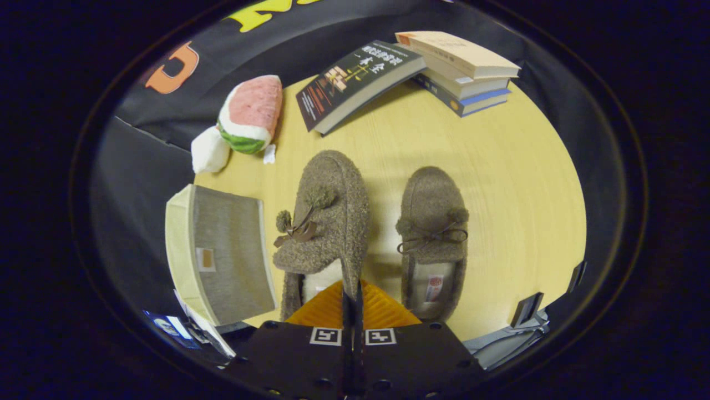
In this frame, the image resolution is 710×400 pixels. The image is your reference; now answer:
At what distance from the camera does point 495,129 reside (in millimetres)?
233

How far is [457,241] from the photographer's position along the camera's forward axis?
0.531 ft

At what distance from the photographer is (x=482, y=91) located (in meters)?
0.195

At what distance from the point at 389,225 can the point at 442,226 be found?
91 millimetres

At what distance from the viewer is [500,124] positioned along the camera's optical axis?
9.05 inches

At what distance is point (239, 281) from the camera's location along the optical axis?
22.9 cm

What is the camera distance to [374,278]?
0.239 m

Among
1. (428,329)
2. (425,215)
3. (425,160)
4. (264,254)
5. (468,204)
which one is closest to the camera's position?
(428,329)

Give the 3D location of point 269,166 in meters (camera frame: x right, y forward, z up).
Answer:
(-0.204, 0.360, 0.096)

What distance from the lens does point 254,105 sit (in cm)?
28.8

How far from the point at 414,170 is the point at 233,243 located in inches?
13.21

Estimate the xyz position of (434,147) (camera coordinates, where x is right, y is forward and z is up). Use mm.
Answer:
(122, 263, 105)

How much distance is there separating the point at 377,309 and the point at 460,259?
0.381ft

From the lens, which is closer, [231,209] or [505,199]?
[505,199]

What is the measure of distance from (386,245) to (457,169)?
17.0cm

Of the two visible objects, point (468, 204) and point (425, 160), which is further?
point (425, 160)

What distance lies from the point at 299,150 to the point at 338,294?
12.81 inches

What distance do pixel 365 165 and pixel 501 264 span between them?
0.925 ft

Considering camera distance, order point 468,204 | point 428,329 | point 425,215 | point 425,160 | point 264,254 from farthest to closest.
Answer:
1. point 264,254
2. point 425,160
3. point 468,204
4. point 425,215
5. point 428,329

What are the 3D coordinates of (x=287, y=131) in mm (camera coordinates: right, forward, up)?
(-175, 371, 196)

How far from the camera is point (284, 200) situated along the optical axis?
1.050 feet

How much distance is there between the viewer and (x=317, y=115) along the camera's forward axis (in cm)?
29.0

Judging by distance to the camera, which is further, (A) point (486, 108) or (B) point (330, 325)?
(A) point (486, 108)
